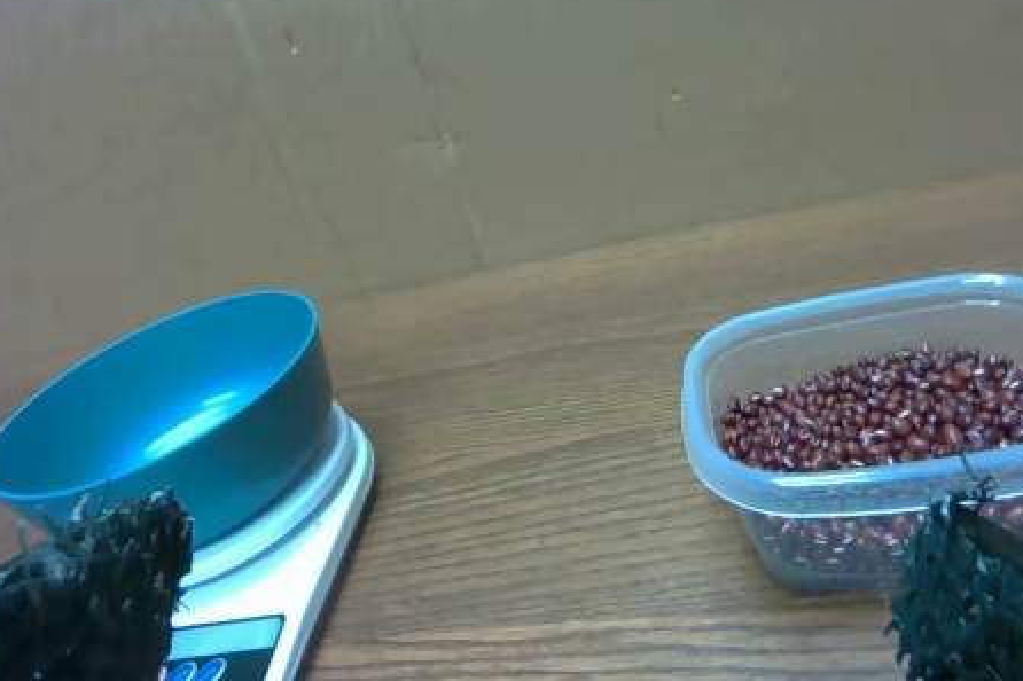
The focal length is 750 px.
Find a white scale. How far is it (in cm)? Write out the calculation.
Position in the image: (264, 576)
Opposite edges: (228, 532), (337, 580)
Size in pixels = √((337 - 228)² + (580 - 532)²) = 119 px
Physical size ≈ 5.7 cm
Depth = focal length × physical size / size in pixels = 750 × 5.7 / 119 = 35.9 cm
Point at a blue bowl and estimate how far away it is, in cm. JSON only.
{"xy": [191, 409], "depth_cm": 44.9}
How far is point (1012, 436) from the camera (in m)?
0.28
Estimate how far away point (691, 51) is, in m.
0.57
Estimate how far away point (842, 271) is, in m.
0.50
